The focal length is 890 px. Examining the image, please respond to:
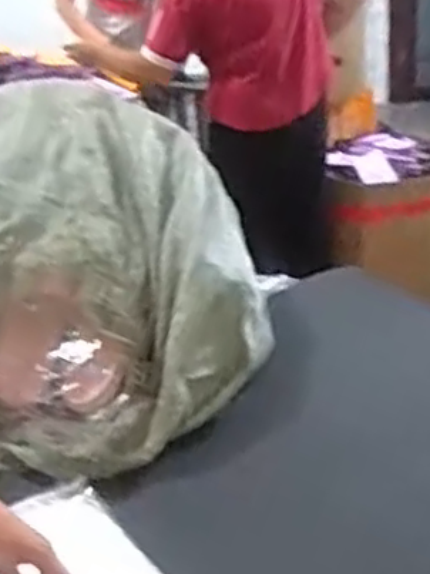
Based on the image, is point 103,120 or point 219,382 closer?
point 219,382

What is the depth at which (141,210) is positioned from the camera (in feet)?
4.340

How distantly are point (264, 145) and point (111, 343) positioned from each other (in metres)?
1.584

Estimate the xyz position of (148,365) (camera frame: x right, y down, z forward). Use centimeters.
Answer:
(-9.0, 10.7, 120.9)

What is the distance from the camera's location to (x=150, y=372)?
120.5 cm

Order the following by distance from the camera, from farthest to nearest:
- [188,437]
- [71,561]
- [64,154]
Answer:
[64,154], [188,437], [71,561]

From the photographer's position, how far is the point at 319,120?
2735 mm

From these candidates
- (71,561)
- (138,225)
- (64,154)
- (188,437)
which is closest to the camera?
(71,561)

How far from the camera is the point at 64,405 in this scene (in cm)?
121.7

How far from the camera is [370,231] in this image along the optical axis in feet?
9.608

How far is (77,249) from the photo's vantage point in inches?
50.83

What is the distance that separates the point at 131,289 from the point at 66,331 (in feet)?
0.372

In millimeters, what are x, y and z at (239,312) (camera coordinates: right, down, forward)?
(35, 37, 1271)

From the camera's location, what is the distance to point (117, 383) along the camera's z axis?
47.71 inches

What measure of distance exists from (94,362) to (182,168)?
35.0 centimetres

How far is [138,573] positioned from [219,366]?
0.352 m

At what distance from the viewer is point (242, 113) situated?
262.5cm

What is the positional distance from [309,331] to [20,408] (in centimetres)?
51.0

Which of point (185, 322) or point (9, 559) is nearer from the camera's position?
point (9, 559)

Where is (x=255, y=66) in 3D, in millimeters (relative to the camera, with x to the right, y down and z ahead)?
(115, -619, 2588)

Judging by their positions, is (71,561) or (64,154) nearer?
(71,561)

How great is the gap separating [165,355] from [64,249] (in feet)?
0.762

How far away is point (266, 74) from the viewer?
8.562ft
